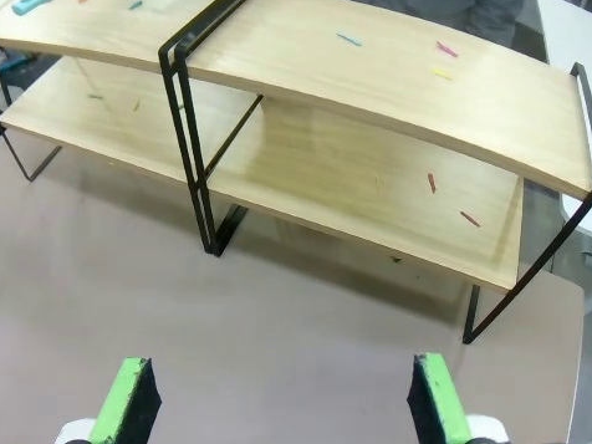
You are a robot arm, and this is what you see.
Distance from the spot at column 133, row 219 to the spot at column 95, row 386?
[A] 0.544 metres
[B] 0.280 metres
[B] 0.280 metres
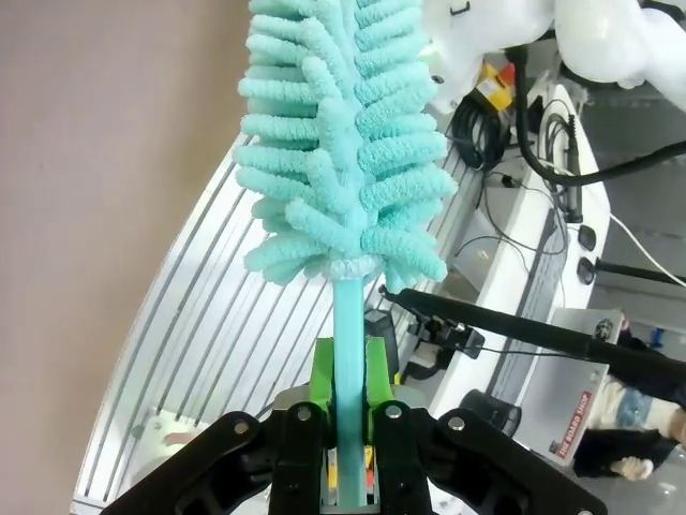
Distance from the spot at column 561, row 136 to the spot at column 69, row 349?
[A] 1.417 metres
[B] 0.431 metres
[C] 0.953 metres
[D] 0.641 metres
[C] 0.953 metres
